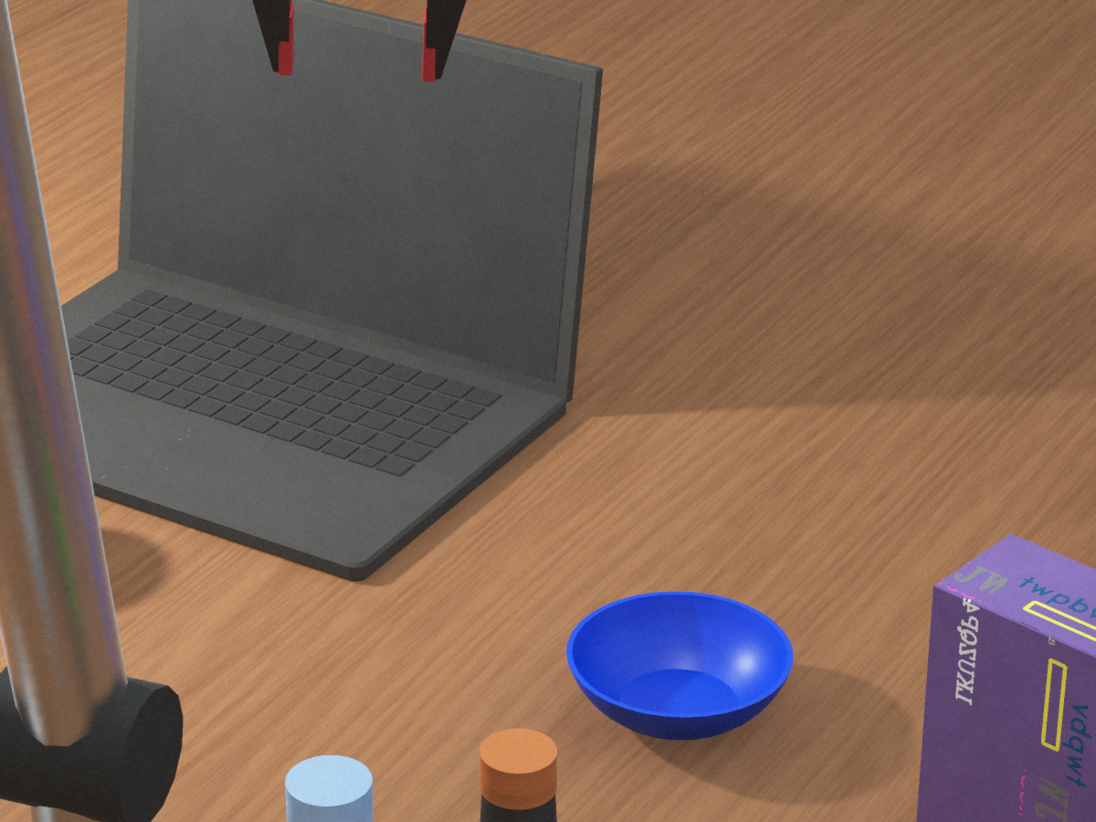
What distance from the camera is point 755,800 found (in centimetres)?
163.6

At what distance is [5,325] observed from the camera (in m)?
1.291

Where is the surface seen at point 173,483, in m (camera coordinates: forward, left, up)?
(1.878, 0.213, -0.041)

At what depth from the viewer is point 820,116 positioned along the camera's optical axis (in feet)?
7.710

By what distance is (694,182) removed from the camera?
2.254 metres

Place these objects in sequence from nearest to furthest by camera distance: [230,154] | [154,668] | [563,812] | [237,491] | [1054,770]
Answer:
[1054,770]
[563,812]
[154,668]
[237,491]
[230,154]

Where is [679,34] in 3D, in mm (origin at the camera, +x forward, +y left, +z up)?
(2479, -99, 283)

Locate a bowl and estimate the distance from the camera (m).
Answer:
(679, 663), 1.731 m

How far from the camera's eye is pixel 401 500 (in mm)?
1862

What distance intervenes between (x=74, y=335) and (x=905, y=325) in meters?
0.518

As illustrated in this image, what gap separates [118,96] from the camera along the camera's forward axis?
237.6 centimetres

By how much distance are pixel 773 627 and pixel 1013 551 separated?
0.943 ft

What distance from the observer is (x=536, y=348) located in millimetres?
1964

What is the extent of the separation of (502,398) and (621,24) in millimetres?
607

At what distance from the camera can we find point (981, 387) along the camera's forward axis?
6.575ft

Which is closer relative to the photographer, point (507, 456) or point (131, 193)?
point (507, 456)

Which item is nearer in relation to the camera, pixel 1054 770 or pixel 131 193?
pixel 1054 770

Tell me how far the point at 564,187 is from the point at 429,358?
6.04 inches
